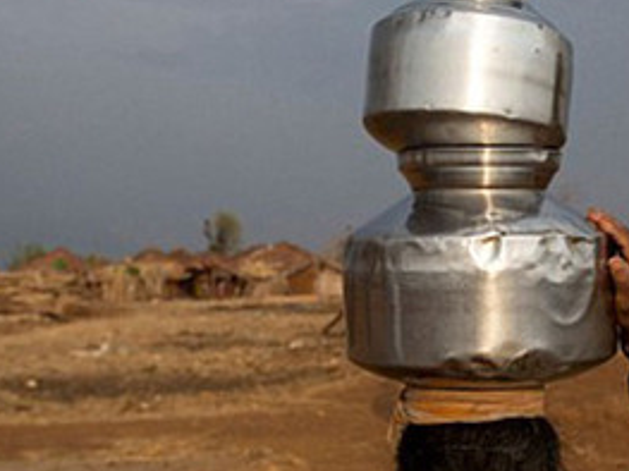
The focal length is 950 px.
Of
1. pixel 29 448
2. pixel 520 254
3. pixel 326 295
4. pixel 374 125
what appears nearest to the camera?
pixel 520 254

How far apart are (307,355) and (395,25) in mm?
11276

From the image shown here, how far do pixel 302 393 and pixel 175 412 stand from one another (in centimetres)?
131

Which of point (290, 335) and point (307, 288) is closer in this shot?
point (290, 335)

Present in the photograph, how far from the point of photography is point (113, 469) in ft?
17.6

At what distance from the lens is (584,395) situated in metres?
7.59

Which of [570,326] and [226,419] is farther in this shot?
[226,419]

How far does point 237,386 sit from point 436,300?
29.8ft

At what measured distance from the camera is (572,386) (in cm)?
797

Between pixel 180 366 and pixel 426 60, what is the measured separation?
1081 cm

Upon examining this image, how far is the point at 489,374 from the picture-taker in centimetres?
122

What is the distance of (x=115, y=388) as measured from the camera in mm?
10384

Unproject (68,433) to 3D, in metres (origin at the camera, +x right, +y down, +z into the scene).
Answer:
(-1.79, 1.47, 7.37)

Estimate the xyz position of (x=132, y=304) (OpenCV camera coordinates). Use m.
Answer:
(-4.61, 1.81, 25.65)

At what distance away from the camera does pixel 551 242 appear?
1.22m

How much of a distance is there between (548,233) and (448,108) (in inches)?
9.2

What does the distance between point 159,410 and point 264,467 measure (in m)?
2.93

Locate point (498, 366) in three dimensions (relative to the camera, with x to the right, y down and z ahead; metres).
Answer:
(0.24, 0.17, 1.21)

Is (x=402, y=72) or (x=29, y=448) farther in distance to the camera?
(x=29, y=448)

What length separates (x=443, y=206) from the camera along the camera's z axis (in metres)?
1.34

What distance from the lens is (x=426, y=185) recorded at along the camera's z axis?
142cm

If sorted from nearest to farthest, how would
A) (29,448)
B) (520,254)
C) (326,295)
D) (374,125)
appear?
1. (520,254)
2. (374,125)
3. (29,448)
4. (326,295)

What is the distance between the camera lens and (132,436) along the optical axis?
24.2 ft
